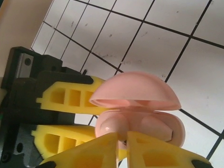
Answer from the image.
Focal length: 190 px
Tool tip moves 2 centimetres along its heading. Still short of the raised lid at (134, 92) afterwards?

no

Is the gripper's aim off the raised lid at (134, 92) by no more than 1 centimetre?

no

